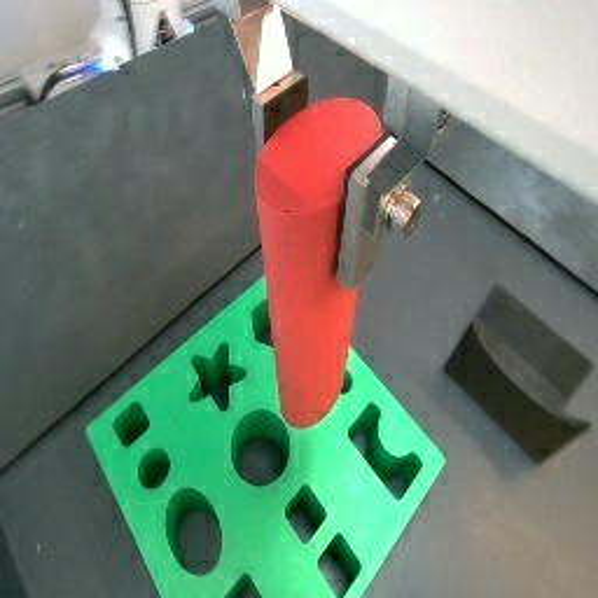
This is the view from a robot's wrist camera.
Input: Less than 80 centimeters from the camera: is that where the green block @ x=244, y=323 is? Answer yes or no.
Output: Yes.
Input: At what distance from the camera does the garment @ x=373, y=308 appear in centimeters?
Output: I don't see any garment in this image.
